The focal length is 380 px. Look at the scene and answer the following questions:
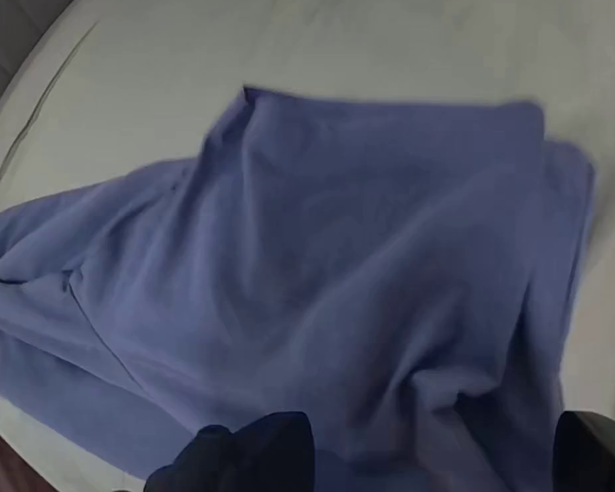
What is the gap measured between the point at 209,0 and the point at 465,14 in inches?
11.03

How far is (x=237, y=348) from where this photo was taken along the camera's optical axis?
193mm

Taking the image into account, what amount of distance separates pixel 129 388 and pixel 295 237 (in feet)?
0.47

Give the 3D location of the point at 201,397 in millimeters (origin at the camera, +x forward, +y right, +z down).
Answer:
(192, -61, 78)

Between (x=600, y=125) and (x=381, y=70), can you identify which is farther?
(x=381, y=70)

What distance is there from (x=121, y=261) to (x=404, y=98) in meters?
0.22

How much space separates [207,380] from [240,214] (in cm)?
9.3

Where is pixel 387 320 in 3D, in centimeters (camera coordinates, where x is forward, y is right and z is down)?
(17.6, 3.7, 3.6)

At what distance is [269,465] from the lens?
0.11 metres

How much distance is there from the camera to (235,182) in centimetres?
23.4

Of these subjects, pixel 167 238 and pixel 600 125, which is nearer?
pixel 600 125

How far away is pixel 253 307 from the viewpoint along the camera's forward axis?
0.20 meters

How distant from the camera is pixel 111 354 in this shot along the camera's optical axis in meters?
0.23

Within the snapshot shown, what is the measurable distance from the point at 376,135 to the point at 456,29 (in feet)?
0.29

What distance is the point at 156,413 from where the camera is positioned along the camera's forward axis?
20.7 centimetres

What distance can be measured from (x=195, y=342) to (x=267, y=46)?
0.21m

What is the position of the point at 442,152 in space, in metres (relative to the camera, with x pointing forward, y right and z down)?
(0.191, 0.071, -0.052)

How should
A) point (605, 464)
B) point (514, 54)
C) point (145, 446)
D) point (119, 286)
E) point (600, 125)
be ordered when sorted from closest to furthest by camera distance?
point (605, 464) → point (600, 125) → point (514, 54) → point (145, 446) → point (119, 286)

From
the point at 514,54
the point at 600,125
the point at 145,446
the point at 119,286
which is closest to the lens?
the point at 600,125

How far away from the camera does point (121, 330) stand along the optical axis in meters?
0.23

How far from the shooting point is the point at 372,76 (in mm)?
208

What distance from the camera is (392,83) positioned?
0.658 ft
